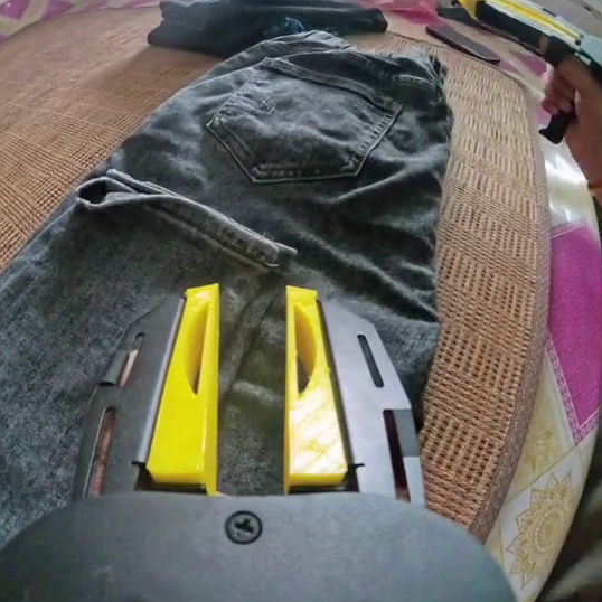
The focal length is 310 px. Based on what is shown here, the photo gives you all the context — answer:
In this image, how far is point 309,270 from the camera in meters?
0.332

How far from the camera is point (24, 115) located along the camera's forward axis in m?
0.487

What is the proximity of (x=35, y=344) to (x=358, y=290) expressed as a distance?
0.348m

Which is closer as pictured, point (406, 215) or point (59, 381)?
point (59, 381)

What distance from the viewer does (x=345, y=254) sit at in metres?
0.339

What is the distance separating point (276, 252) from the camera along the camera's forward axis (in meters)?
0.319

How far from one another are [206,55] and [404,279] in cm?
74.4

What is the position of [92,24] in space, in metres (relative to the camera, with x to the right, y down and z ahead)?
(-0.912, -1.294, 0.887)

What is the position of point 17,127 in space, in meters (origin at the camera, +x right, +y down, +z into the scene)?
(-0.644, -0.406, 0.465)

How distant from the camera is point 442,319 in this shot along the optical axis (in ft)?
1.116

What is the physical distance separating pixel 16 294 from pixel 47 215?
15.5 cm

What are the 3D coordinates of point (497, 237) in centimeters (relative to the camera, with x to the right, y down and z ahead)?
(28.9, -8.7, 41.4)

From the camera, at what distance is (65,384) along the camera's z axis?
0.249 meters

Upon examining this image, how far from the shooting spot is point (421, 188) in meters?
0.386

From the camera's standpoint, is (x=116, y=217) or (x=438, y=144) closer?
(x=116, y=217)

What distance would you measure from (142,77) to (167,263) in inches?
22.97

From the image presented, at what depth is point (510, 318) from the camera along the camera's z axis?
35.2cm

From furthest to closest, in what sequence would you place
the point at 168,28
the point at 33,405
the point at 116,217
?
the point at 168,28
the point at 116,217
the point at 33,405

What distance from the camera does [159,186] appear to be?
0.337 m

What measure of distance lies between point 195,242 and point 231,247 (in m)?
0.042

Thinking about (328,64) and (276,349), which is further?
(328,64)

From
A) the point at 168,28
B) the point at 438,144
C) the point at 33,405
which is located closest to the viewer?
the point at 33,405

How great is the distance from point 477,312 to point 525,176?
36.8cm
